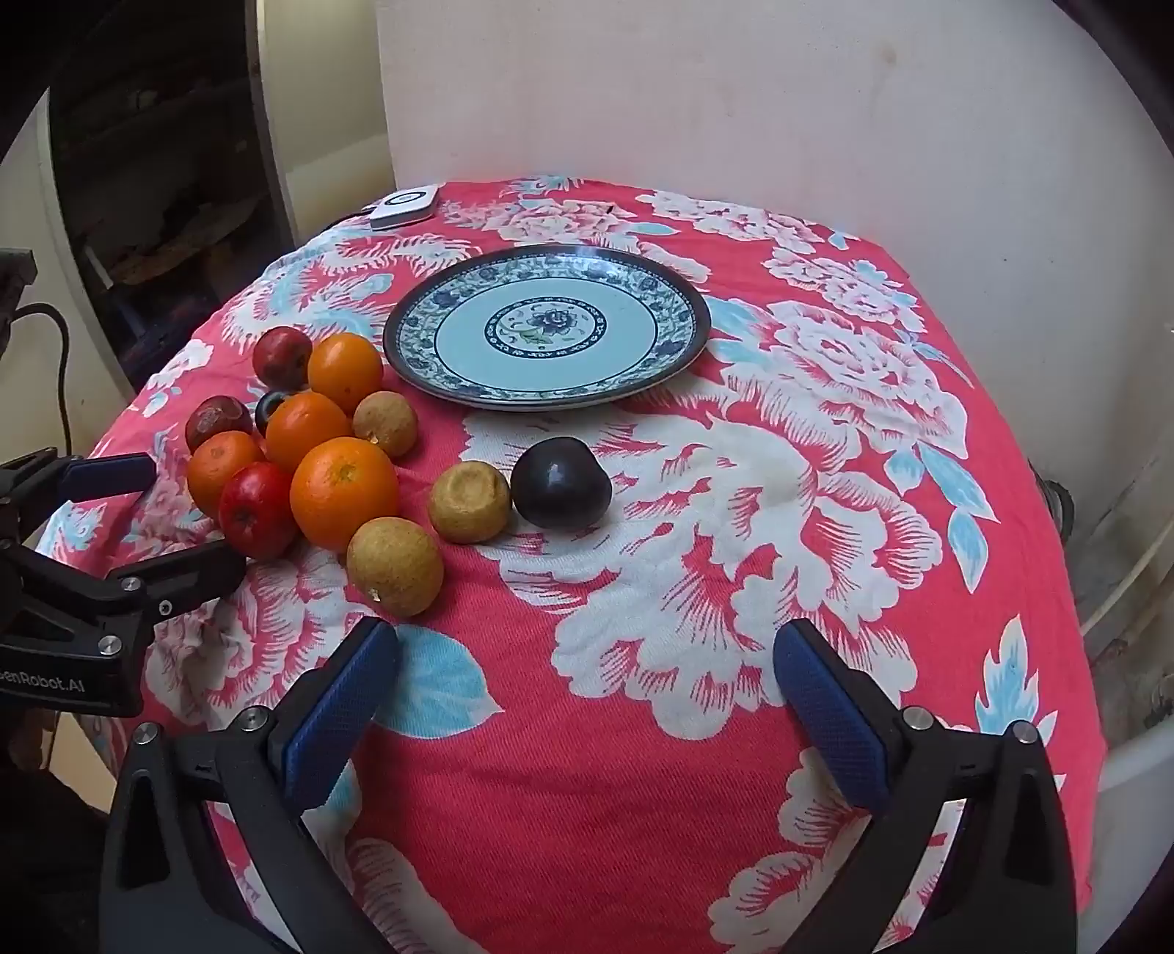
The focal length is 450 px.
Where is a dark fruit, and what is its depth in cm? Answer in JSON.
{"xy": [560, 488], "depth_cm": 12.0}
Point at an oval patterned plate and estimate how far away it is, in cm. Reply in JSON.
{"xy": [532, 326], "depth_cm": 19.9}
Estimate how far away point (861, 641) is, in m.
0.110
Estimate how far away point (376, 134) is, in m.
1.127
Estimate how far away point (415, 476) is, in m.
0.142
